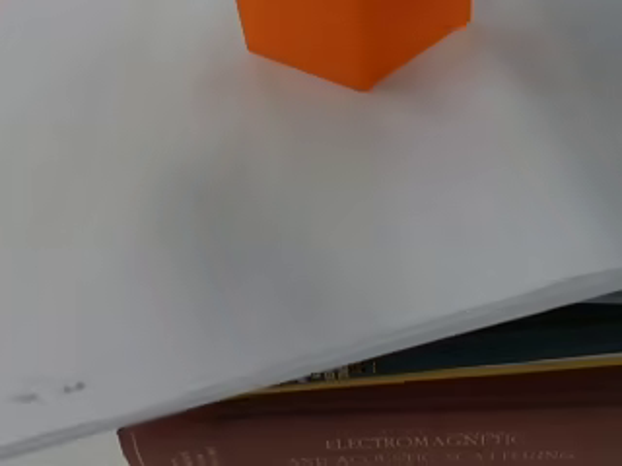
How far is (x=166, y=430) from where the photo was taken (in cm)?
24.0

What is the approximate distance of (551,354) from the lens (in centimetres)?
20.6

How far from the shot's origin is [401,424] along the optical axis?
226mm

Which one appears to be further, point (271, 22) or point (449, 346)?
point (449, 346)

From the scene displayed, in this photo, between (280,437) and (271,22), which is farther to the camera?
(280,437)

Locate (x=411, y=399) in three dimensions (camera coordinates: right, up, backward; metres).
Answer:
(0.037, -0.064, -0.227)

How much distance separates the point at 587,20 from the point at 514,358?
11.2 centimetres

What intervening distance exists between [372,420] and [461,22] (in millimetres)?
146

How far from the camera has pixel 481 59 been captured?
171 mm

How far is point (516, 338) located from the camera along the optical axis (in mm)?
206

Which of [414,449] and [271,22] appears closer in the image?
[271,22]

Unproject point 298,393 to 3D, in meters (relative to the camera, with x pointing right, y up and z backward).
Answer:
(-0.006, -0.064, -0.234)

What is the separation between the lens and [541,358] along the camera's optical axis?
20.7 cm

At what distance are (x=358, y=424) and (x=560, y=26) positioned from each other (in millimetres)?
155

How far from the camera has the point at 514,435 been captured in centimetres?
22.1

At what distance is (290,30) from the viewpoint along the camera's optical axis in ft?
0.553

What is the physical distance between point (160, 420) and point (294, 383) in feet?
0.197

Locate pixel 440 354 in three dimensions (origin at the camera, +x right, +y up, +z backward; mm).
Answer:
(45, -43, -210)

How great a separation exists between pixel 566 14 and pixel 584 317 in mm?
100

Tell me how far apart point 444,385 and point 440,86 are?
117mm

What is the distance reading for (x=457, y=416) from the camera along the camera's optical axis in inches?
8.79
